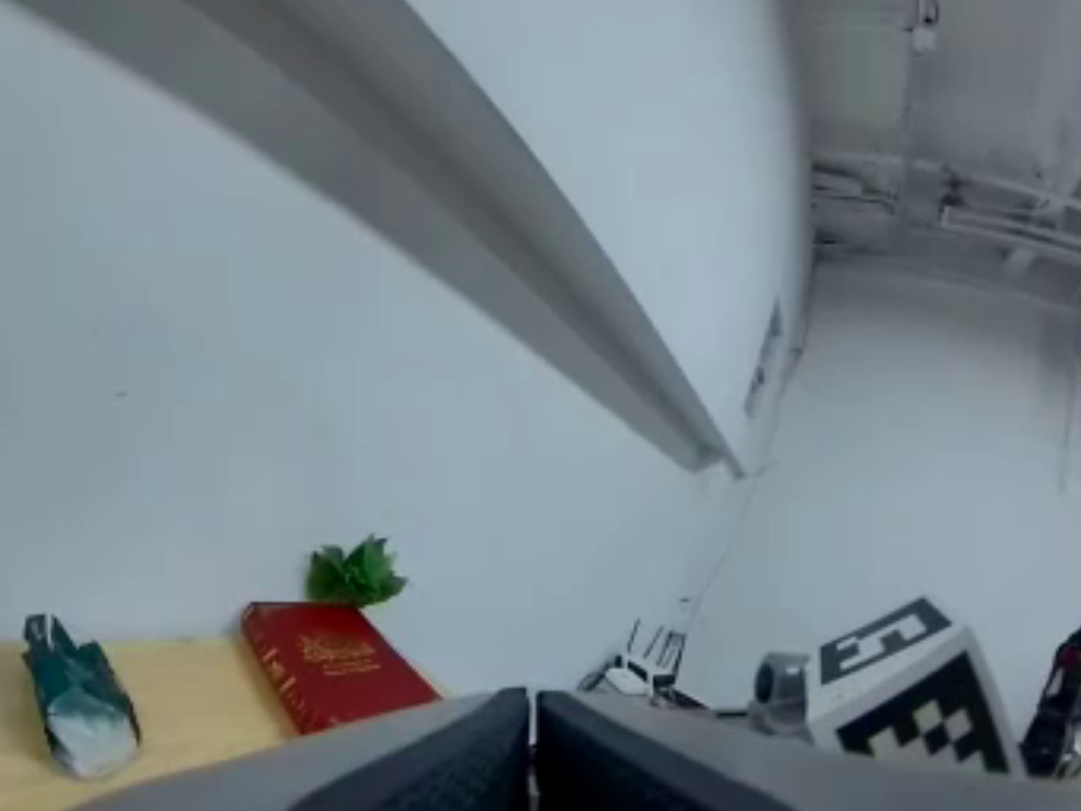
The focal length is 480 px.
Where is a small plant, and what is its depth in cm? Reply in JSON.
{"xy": [359, 578], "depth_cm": 72.2}
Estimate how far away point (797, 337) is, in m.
2.765
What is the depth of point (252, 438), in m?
0.556
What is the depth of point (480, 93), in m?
0.471
